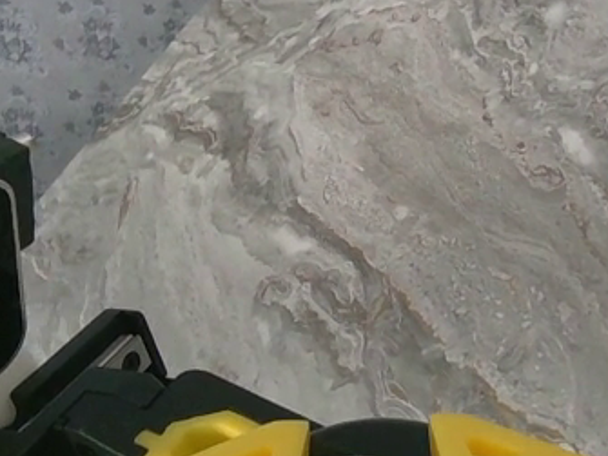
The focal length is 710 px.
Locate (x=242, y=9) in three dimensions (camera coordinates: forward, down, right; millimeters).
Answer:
(663, -205, -58)

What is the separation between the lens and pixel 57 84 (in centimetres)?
70.9

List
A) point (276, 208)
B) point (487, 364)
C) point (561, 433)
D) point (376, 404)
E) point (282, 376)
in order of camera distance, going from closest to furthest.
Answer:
point (561, 433), point (487, 364), point (376, 404), point (282, 376), point (276, 208)

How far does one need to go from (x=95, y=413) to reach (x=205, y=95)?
0.505 m

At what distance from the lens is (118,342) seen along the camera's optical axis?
0.585 feet

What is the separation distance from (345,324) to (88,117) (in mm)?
433

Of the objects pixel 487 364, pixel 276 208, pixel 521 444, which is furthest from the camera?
pixel 276 208

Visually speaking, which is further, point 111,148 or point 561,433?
point 111,148

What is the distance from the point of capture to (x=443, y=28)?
0.510 metres

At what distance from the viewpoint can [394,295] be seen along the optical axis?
0.422m

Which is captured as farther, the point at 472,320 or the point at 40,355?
the point at 40,355

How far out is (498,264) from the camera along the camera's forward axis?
395 mm

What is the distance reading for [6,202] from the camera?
0.115 metres

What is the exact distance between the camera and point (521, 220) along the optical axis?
39.9 centimetres

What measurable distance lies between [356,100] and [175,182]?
0.167m

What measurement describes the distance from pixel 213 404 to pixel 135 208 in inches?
18.38

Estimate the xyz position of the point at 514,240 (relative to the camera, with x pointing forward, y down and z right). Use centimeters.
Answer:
(39.6, 0.7, 12.0)

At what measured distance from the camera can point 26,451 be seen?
14.0 cm

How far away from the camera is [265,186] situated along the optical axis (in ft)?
1.731

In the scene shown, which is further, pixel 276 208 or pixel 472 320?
pixel 276 208

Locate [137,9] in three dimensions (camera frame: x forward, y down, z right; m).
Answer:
(0.727, -0.223, -0.170)

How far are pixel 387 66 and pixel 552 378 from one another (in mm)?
268

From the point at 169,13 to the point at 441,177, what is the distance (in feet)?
1.408
